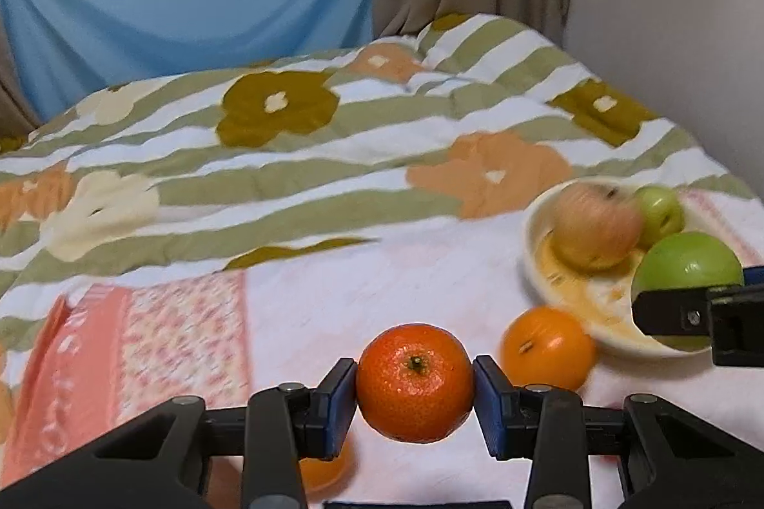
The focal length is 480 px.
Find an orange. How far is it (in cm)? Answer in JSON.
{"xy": [547, 347], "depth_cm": 27.1}
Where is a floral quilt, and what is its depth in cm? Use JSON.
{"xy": [295, 147], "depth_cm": 84.2}
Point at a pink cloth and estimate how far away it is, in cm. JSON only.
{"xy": [360, 290], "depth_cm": 37.0}
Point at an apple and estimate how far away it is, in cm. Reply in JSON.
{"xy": [687, 268], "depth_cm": 17.1}
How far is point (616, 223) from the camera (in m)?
0.331
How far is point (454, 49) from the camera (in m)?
1.145
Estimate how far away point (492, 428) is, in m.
0.113
